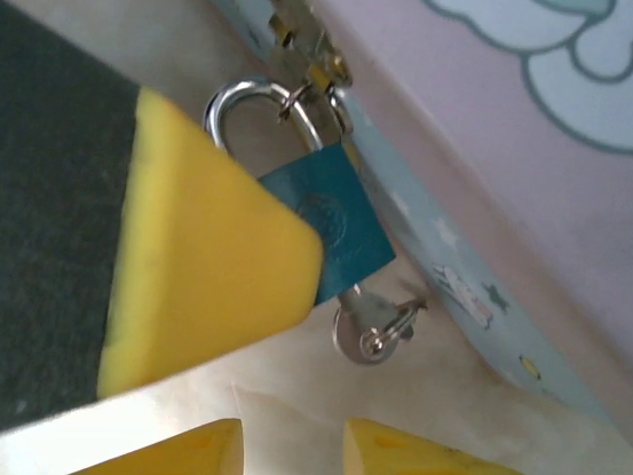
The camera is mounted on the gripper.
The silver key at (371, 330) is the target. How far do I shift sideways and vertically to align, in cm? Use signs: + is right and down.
[2.1, -0.7]
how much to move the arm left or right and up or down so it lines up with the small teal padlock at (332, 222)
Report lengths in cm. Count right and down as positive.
[0.7, -4.5]
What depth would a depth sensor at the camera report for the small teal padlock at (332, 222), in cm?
8.1
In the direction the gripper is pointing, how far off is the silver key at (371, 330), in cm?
3.1
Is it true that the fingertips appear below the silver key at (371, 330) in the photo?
yes
